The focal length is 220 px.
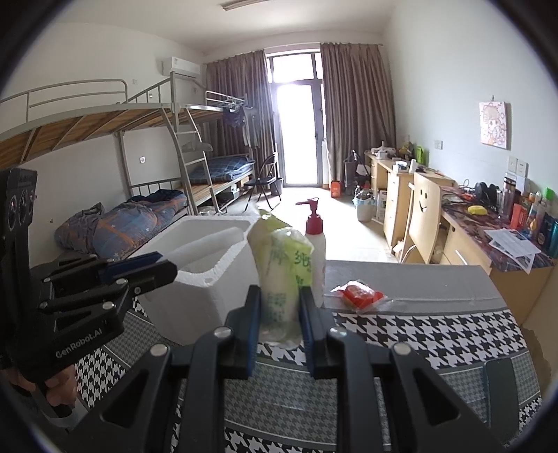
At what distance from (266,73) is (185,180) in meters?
2.311

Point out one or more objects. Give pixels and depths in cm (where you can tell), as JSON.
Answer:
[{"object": "soft tissue pack", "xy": [283, 265], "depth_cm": 11.4}, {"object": "foam box", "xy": [209, 275], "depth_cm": 18.8}, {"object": "cluttered desk", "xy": [488, 223]}]

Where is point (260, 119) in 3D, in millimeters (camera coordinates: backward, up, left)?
(-2901, 1813, 289)

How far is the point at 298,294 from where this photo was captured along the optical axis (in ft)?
0.358

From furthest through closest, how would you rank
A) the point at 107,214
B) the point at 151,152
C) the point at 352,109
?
the point at 352,109, the point at 151,152, the point at 107,214

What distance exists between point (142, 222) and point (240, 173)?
6.252ft

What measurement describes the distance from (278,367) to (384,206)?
2120 millimetres

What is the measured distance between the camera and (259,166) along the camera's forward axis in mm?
3210

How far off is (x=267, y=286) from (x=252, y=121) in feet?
10.720

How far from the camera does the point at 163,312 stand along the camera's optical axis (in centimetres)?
22.1

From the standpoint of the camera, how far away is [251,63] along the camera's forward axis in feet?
8.157

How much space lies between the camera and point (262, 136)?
3.010 m

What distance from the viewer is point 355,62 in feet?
7.154

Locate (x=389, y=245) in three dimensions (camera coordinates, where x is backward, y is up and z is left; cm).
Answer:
(-159.6, -6.8, -91.4)

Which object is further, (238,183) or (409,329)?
(238,183)

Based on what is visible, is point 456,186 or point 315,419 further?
point 456,186

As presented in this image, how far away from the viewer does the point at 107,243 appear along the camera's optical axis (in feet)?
3.041

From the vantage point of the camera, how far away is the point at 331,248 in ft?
5.870
